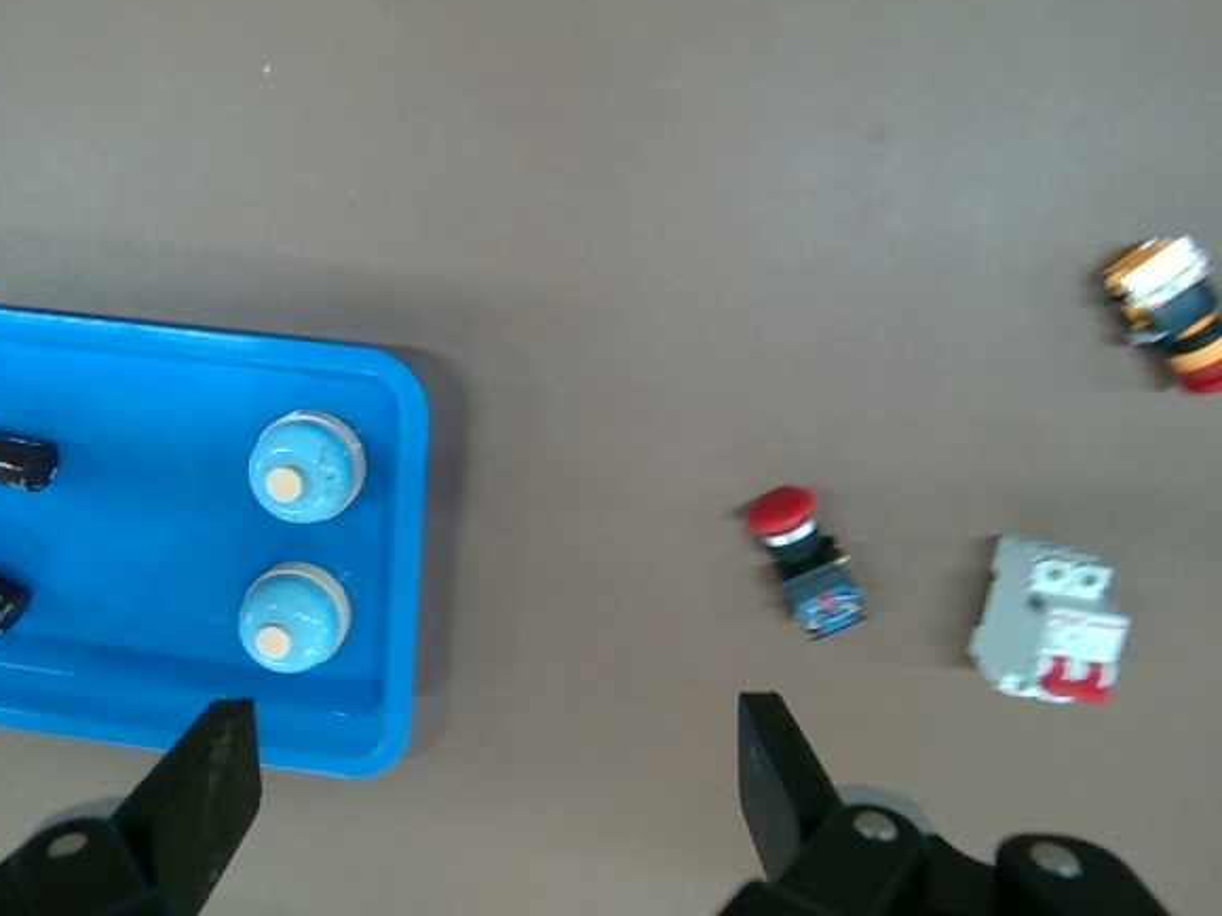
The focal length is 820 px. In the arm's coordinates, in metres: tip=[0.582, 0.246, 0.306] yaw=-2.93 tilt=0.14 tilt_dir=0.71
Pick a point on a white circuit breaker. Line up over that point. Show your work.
White circuit breaker: at (1049, 621)
Where the gripper would land: (594, 419)
Offset right in the image: about 0.229 m
Offset up in the image: about -0.088 m
Image right, in the arm's axes = (cos(yaw), sin(yaw)) = (cos(-2.93), sin(-2.93)) = (-0.978, -0.210)
Image up, in the arm's axes = (-sin(yaw), cos(yaw)) = (0.210, -0.978)
Move = offset right * image right + offset up * image up = 0.229 * (-0.978, -0.210) + (-0.088) * (0.210, -0.978) = (-0.242, 0.038) m
Target = tip + move = (0.582, 0.246) + (-0.242, 0.038) = (0.340, 0.284) m
Distance to move = sqrt((-0.242)^2 + 0.038^2) = 0.245 m
Lined up to begin with (within 0.02 m)? 0.245 >= 0.02, so no
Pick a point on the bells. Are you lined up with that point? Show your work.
Bells: at (294, 615)
Where the gripper would land: (594, 419)
Offset right in the image: about -0.169 m
Offset up in the image: about -0.108 m
Image right, in the arm's axes = (cos(yaw), sin(yaw)) = (cos(-2.93), sin(-2.93)) = (-0.978, -0.210)
Image up, in the arm's axes = (-sin(yaw), cos(yaw)) = (0.210, -0.978)
Move = offset right * image right + offset up * image up = -0.169 * (-0.978, -0.210) + (-0.108) * (0.210, -0.978) = (0.143, 0.141) m
Target = tip + move = (0.582, 0.246) + (0.143, 0.141) = (0.725, 0.387) m
Distance to move = sqrt(0.143^2 + 0.141^2) = 0.201 m
Lined up (within 0.02 m)? 0.201 >= 0.02, so no
